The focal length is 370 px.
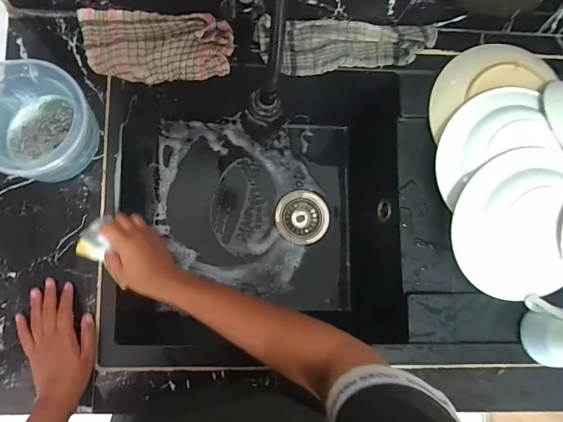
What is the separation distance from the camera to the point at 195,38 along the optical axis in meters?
0.572

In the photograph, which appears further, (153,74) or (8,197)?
(153,74)

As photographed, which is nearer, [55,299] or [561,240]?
[55,299]

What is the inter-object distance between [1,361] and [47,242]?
17.8 cm

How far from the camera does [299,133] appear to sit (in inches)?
30.46

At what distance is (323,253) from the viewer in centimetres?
122.1

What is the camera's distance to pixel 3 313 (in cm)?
47.7

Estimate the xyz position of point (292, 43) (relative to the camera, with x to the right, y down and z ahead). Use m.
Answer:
(0.013, -0.265, 0.603)

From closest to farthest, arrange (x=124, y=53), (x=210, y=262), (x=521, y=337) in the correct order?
(x=124, y=53) → (x=521, y=337) → (x=210, y=262)

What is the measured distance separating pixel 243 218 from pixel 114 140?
0.295 m

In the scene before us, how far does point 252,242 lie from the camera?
2.397 ft

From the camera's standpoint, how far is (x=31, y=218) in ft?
1.642

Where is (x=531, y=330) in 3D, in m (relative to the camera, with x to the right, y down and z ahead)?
(0.369, 0.180, 0.585)

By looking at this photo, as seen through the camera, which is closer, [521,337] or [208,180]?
[521,337]

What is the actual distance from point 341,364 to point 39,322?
400mm

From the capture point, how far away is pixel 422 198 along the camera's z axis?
1.976ft

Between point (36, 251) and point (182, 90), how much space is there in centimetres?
41.1

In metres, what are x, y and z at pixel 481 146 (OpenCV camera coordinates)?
(0.295, -0.095, 0.593)

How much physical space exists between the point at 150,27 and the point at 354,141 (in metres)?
0.437

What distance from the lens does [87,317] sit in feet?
1.603

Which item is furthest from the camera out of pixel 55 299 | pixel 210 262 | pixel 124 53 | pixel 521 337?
pixel 210 262

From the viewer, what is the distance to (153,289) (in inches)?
18.30
